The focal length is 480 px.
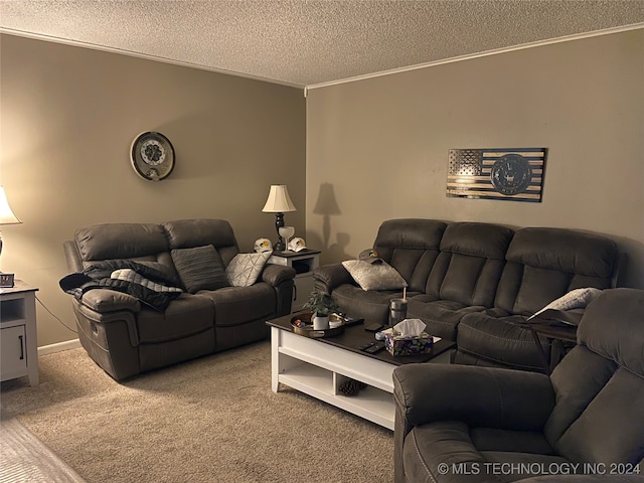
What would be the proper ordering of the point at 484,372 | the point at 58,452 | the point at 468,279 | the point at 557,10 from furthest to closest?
1. the point at 468,279
2. the point at 557,10
3. the point at 58,452
4. the point at 484,372

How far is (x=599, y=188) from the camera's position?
3.49 meters

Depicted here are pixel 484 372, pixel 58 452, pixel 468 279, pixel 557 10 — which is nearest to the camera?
pixel 484 372

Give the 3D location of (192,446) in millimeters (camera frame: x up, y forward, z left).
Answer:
(-1065, 2512, 672)

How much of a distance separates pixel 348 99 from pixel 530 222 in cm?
232

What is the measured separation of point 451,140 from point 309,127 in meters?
1.86

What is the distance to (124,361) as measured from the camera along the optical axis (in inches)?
127

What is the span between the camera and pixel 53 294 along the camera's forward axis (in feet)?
12.6

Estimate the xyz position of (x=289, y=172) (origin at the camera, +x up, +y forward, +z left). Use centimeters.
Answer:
(79, 550, 37)

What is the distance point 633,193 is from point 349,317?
214cm

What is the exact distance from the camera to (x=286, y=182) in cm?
549

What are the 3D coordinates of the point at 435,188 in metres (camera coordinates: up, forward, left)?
(0.49, 4.47, -1.05)

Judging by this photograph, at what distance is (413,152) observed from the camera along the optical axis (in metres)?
4.62

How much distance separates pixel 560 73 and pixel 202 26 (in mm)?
2650

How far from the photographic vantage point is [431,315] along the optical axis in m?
3.38

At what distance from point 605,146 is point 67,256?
4057mm

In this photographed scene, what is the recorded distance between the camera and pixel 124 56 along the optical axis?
4082mm

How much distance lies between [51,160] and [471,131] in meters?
3.44

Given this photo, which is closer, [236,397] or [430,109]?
[236,397]

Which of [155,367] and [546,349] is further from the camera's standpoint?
[155,367]

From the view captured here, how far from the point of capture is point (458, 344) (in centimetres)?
319

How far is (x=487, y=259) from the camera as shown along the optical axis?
12.5 feet
